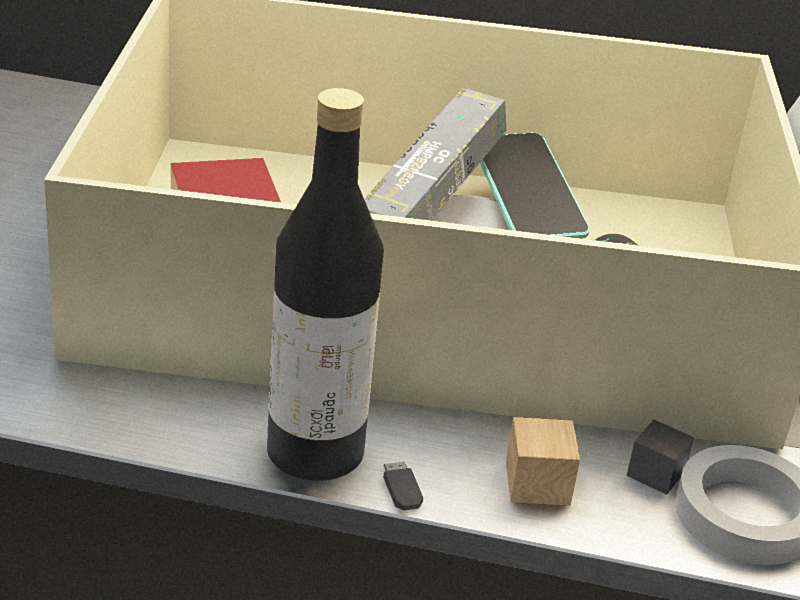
the bottle at x=325, y=308 z-depth	38.8 inches.
the bottle at x=325, y=308 → the plug at x=402, y=486 length	6.5 inches.
nearest to cam (the surface at x=441, y=192|the cube at x=659, y=456)	The cube at x=659, y=456.
the plug at x=402, y=486 z-depth	42.0 inches.
